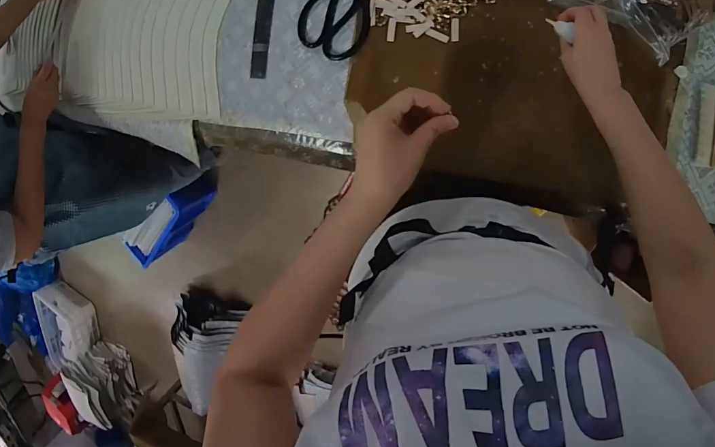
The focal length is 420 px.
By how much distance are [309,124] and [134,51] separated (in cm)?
37.6

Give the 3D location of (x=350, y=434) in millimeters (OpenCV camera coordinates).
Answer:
(-9, 120, 217)

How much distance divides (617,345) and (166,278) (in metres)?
2.010

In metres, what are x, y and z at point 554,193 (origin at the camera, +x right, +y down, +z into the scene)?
(0.271, -0.039, 0.535)

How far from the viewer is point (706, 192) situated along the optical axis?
1.502 ft

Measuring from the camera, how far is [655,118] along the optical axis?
449 mm

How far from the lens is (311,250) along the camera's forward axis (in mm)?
383

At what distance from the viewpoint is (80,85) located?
27.28 inches

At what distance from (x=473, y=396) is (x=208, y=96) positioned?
1.916 ft

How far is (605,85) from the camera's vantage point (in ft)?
1.272

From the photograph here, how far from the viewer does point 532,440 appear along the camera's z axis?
203mm

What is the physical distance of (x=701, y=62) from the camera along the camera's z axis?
1.324 feet

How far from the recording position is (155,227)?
1443mm

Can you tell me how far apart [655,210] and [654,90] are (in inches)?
8.72

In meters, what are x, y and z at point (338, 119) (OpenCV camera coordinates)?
(-0.029, -0.145, 0.580)

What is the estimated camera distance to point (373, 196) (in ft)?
1.255
